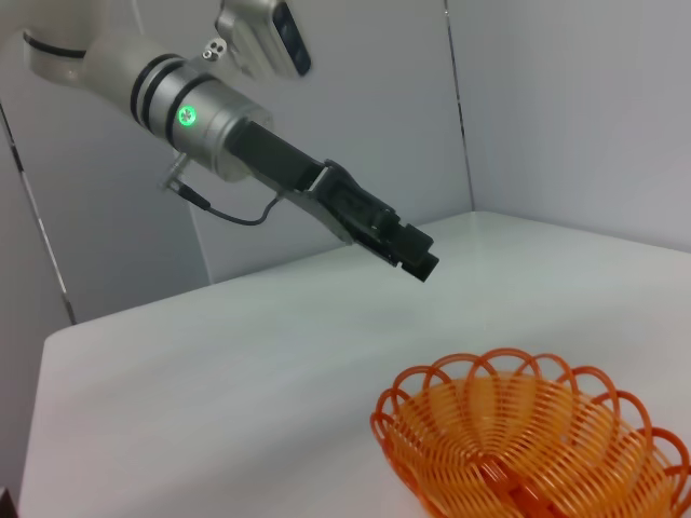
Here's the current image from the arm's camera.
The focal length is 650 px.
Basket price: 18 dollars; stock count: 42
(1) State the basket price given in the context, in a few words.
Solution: 18 dollars
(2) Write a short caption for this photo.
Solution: Robot arm near an orange basket
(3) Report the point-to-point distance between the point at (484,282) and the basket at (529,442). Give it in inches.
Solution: 11.8
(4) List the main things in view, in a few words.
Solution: Robot arm, gripper, orange basket, white table, grey panels
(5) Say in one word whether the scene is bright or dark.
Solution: Bright
